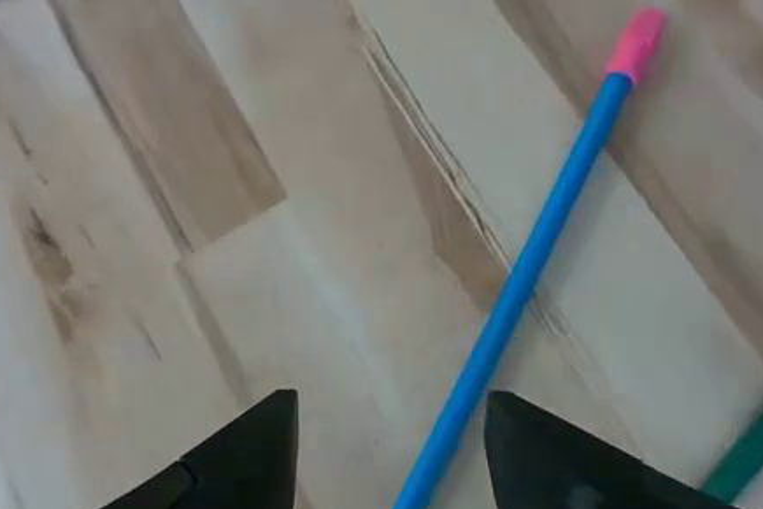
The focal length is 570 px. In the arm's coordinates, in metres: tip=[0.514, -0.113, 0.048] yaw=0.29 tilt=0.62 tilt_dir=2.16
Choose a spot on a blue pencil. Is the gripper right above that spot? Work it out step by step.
Blue pencil: pixel (635, 46)
Spot straight below the gripper: (423, 432)
Gap right in the picture ≈ 0.065 m
Gap up in the picture ≈ 0.109 m
Picture right, in the arm's axes = (cos(yaw), sin(yaw)) = (cos(0.29), sin(0.29)) = (0.958, 0.286)
Picture up, in the arm's axes = (-sin(yaw), cos(yaw)) = (-0.286, 0.958)
Move = gap right × picture right + gap up × picture up = 0.065 × (0.958, 0.286) + 0.109 × (-0.286, 0.958) = (0.031, 0.123) m
New position = tip + move = (0.514, -0.113) + (0.031, 0.123) = (0.545, 0.010) m
Length of the move = √(0.031² + 0.123²) = 0.127 m
Lined up (within 0.02 m)? 0.127 ≥ 0.02, so no
